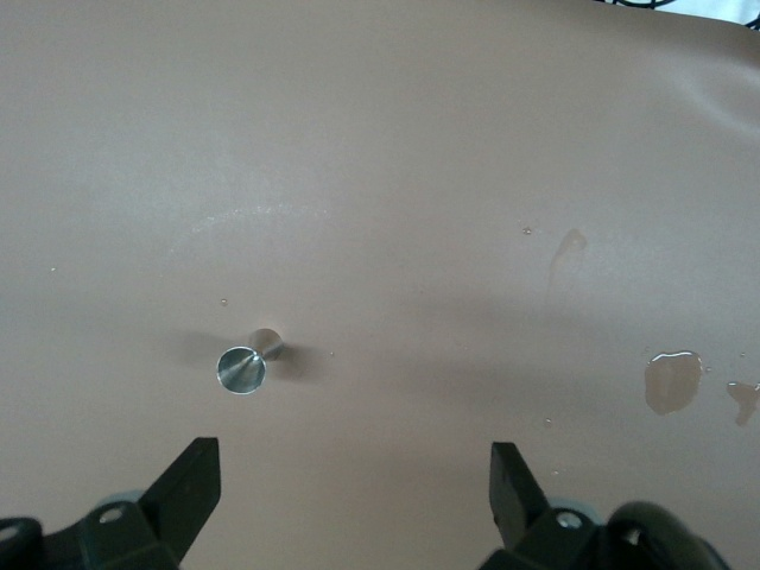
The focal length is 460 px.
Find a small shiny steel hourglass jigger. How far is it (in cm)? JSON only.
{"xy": [241, 367], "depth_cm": 45.7}
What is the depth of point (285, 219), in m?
0.554
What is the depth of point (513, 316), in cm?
57.8
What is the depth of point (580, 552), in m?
0.094
